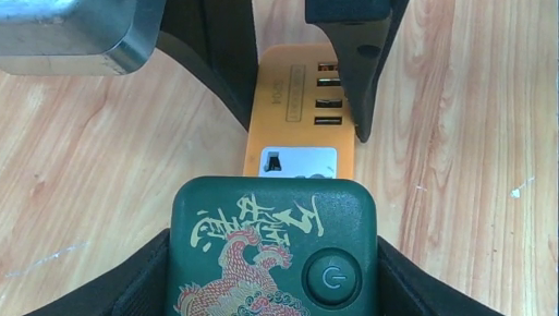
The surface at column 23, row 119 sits 28 centimetres from the camera.
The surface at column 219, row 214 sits 12 centimetres from the camera.
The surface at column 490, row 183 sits 23 centimetres from the camera.
